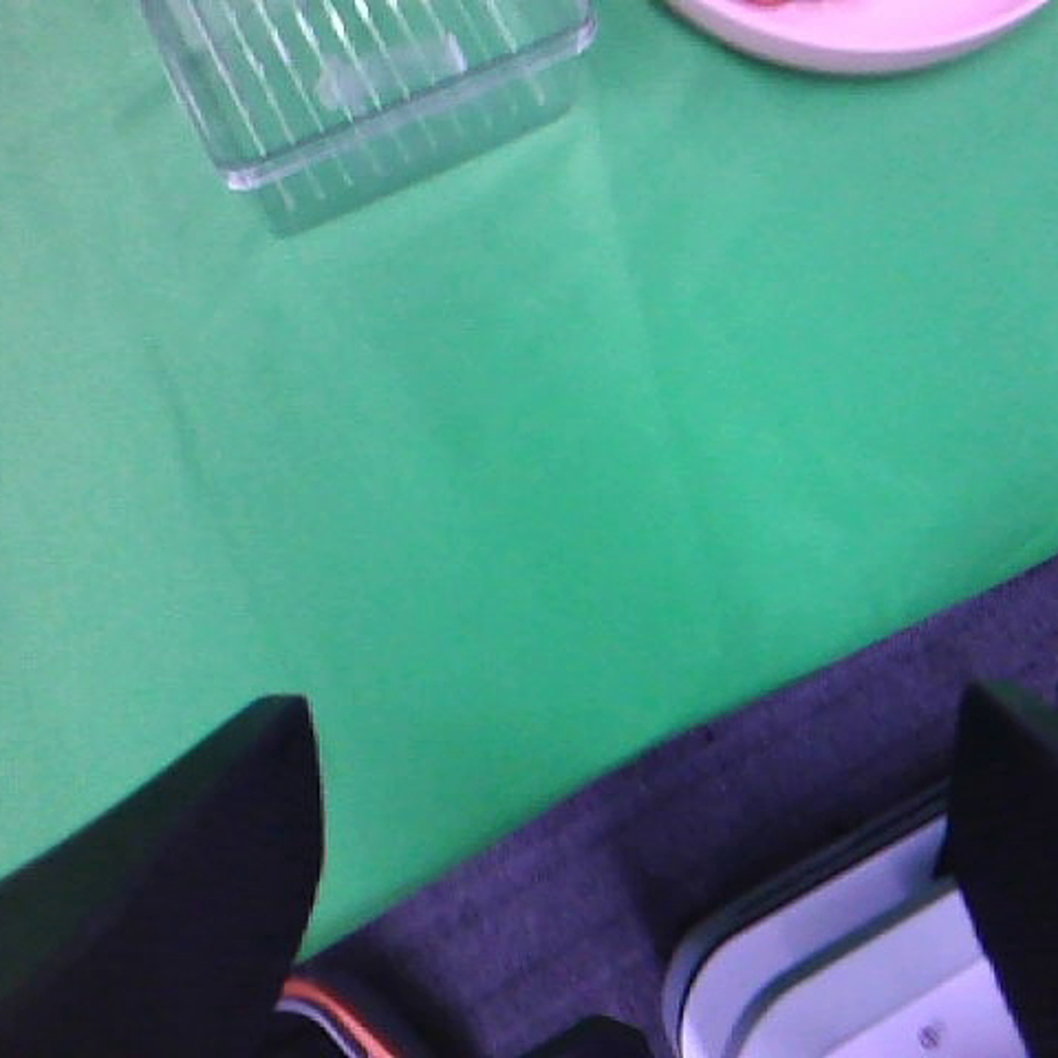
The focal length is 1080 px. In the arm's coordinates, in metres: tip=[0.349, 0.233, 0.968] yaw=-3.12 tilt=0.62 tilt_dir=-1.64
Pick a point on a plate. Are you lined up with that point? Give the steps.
Plate: at (854, 45)
Where the gripper would land if lowered vertically: (567, 761)
Offset right in the picture ~ 0.096 m
Offset up in the picture ~ 0.249 m
Picture right, in the arm's axes = (cos(yaw), sin(yaw)) = (cos(-3.12), sin(-3.12)) = (-1.000, -0.022)
Picture up, in the arm's axes = (-sin(yaw), cos(yaw)) = (0.022, -1.000)
Move = offset right * picture right + offset up * picture up = 0.096 * (-1.000, -0.022) + 0.249 * (0.022, -1.000) = (-0.091, -0.251) m
New position = tip + move = (0.349, 0.233) + (-0.091, -0.251) = (0.258, -0.018) m
Distance to move = sqrt((-0.091)**2 + (-0.251)**2) = 0.267 m
Lined up (within 0.02 m)? 0.267 >= 0.02, so no
